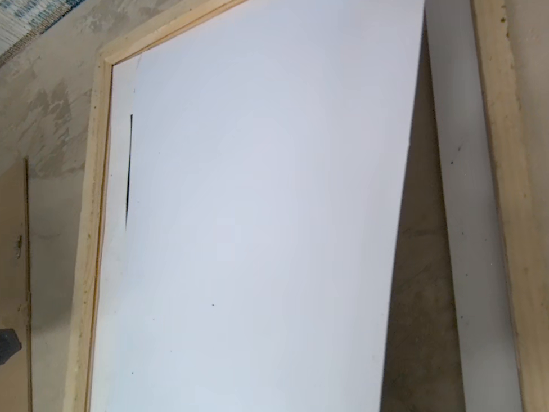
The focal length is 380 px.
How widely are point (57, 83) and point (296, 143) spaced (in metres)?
0.339

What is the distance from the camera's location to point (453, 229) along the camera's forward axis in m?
0.178

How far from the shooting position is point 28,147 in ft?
1.615

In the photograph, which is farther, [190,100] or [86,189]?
[86,189]

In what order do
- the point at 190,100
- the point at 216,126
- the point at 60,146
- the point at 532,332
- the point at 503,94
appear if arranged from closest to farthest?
1. the point at 532,332
2. the point at 503,94
3. the point at 216,126
4. the point at 190,100
5. the point at 60,146

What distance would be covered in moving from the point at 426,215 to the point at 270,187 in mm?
105

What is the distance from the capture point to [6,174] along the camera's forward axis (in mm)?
505

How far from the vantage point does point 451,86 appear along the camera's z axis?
198mm

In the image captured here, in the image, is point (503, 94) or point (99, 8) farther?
point (99, 8)

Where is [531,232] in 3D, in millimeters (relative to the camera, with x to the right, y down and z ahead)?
(110, 10, 142)

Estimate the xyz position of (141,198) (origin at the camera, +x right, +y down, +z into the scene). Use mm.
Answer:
(-98, -3, 337)

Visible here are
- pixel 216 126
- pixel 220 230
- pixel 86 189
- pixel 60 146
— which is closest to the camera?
pixel 220 230

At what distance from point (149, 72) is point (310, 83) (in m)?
0.169

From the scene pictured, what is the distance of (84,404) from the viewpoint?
312 mm

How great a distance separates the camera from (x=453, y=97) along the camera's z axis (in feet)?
0.644

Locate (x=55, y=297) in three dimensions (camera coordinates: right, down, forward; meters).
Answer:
(-0.188, 0.080, 0.395)

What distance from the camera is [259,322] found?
0.236 metres

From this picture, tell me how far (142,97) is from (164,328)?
18.4 centimetres

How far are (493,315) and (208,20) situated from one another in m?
0.296

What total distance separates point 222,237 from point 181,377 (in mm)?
91

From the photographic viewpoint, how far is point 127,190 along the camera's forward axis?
1.152ft

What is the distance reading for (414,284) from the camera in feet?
0.615

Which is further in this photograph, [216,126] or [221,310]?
[216,126]
